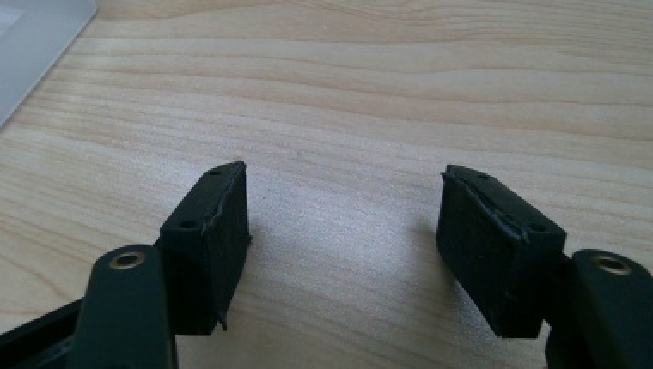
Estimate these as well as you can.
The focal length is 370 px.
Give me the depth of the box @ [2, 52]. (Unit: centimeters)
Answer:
12.0 cm
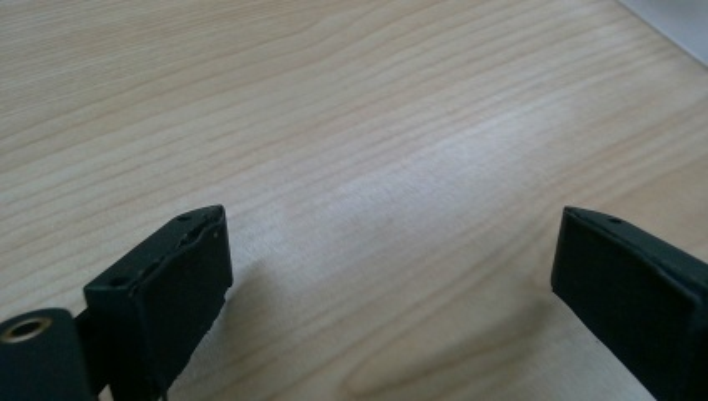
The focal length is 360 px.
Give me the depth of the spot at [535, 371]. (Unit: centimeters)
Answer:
9.4 cm
